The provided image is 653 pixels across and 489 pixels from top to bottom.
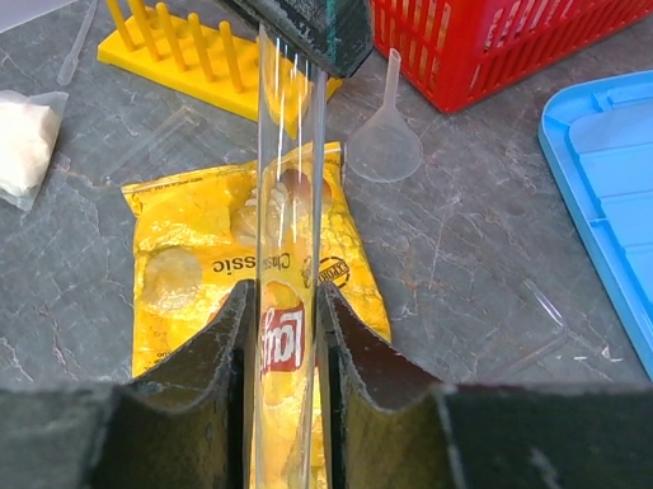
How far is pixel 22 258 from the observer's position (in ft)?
1.216

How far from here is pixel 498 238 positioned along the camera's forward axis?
373 millimetres

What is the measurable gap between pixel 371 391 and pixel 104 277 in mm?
336

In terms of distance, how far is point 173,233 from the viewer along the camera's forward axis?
1.138 feet

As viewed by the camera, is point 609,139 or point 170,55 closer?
point 609,139

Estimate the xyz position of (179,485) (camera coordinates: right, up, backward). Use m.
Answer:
(-0.017, -0.028, -0.056)

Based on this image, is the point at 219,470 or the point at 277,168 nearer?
the point at 219,470

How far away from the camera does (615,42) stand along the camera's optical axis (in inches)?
18.57

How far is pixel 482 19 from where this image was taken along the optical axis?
0.328 meters

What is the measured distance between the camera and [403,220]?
0.382 meters

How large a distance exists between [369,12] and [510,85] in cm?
37.9

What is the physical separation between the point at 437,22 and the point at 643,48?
0.239m

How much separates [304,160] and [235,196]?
23.9 centimetres

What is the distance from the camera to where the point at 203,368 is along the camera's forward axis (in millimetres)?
85

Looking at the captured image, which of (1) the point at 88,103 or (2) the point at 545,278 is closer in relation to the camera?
(2) the point at 545,278

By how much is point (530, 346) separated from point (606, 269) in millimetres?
74

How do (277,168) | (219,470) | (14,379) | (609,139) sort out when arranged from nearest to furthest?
(219,470)
(277,168)
(14,379)
(609,139)

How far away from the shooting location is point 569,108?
42.1cm

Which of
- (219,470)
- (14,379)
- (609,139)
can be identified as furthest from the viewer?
(609,139)

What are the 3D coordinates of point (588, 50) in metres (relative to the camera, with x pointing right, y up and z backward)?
(0.241, 0.179, -0.468)

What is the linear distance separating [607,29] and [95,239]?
0.474 m

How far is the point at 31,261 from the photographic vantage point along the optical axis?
369 mm

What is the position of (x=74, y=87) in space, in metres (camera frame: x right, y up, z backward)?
(-0.245, 0.153, -0.463)
